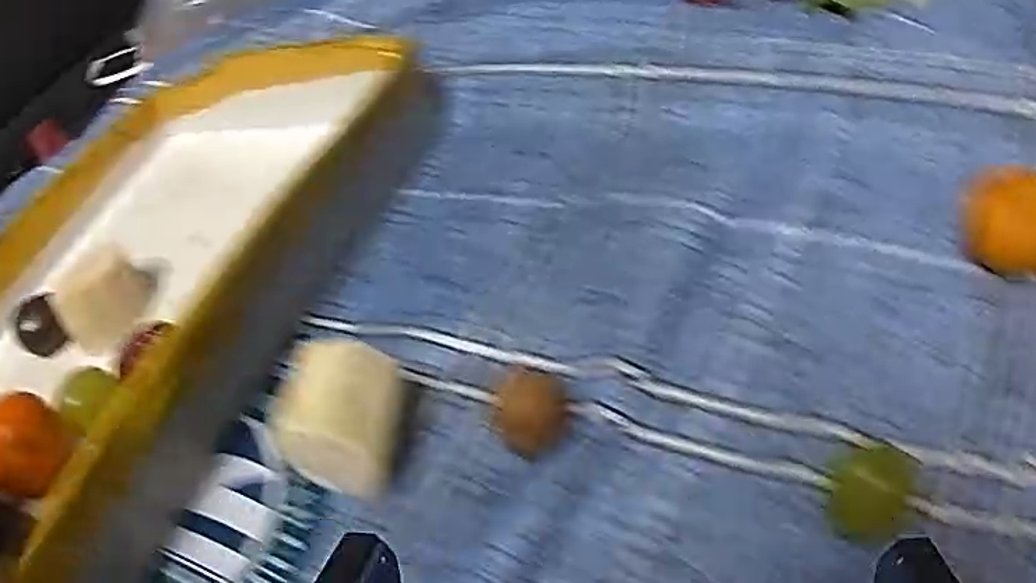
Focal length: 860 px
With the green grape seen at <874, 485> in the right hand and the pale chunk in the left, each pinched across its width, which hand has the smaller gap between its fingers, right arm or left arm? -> right arm
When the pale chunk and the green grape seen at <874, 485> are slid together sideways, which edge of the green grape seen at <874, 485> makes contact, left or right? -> left
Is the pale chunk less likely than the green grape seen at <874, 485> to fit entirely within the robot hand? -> yes
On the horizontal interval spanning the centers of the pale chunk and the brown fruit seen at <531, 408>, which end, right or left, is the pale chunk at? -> left
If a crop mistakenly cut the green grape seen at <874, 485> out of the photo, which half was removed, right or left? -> right
